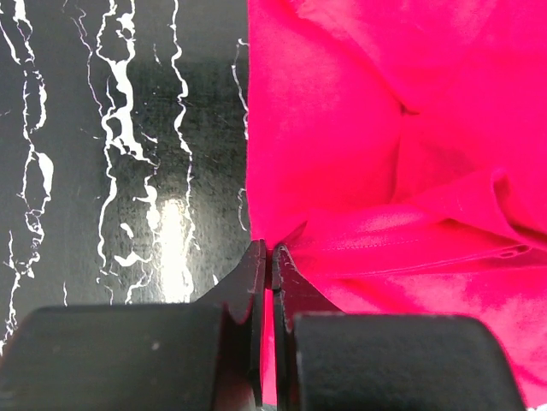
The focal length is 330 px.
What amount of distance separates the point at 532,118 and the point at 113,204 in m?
0.28

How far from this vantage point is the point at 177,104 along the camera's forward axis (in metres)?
0.21

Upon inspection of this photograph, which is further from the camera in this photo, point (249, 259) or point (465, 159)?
point (465, 159)

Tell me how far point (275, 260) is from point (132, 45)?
0.579ft

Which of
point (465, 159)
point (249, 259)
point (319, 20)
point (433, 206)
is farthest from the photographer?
point (465, 159)

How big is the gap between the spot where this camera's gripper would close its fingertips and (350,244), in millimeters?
47

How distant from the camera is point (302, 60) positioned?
0.20 metres

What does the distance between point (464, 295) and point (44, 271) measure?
0.28 meters

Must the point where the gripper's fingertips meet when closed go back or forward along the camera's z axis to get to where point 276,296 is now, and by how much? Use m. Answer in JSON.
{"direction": "back", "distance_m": 0.061}

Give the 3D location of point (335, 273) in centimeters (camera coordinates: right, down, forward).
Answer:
(3.2, 3.4, 17.4)

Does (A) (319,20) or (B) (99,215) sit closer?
(A) (319,20)

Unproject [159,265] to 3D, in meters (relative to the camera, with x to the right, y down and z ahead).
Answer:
(-0.079, 0.038, 0.227)

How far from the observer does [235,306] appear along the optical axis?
7.8 centimetres

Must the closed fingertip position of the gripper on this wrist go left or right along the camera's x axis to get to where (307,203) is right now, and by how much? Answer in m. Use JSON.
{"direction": "right", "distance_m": 0.023}

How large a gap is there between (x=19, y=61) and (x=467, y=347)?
0.27 metres

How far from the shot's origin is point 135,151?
21.7 cm

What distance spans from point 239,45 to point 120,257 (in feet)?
0.53

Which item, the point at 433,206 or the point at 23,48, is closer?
the point at 433,206

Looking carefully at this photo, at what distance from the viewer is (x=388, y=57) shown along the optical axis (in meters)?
0.20

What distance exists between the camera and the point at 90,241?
0.734ft

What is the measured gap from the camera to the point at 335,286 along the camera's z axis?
193mm

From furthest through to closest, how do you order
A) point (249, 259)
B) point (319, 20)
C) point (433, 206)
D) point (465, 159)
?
point (465, 159) > point (319, 20) > point (433, 206) > point (249, 259)

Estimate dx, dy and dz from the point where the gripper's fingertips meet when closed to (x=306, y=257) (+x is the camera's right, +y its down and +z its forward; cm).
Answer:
(1.8, 0.5, 2.0)

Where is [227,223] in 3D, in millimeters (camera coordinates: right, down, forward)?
(-32, 10, 225)

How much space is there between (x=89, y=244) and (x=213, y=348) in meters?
0.23

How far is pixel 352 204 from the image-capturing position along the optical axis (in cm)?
21.7

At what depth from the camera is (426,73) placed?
20.8cm
